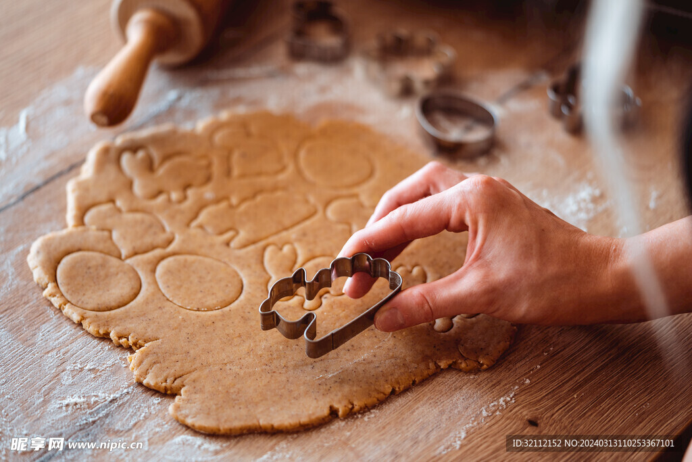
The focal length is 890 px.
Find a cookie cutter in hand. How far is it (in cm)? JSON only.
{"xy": [312, 292], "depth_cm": 51.9}
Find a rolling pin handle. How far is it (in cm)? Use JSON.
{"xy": [130, 67], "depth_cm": 61.5}
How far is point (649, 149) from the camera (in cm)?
67.1
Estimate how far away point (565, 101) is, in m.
0.703
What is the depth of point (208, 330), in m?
0.515
